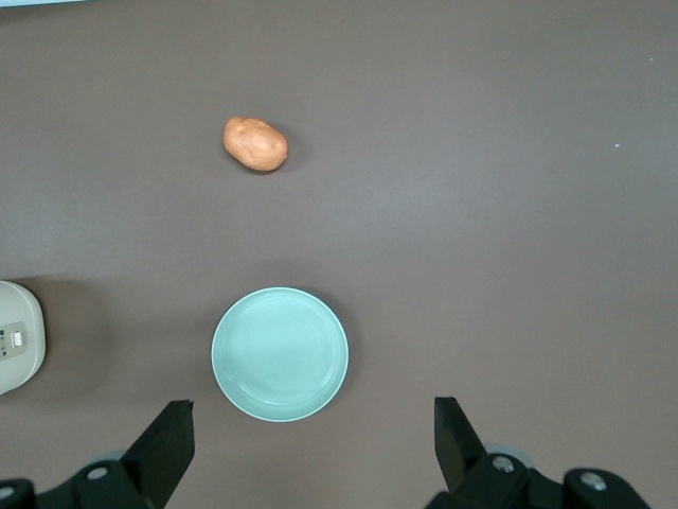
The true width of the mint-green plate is 20.1 cm.
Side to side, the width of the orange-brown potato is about 9.1 cm.
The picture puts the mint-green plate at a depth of 61.2 cm.
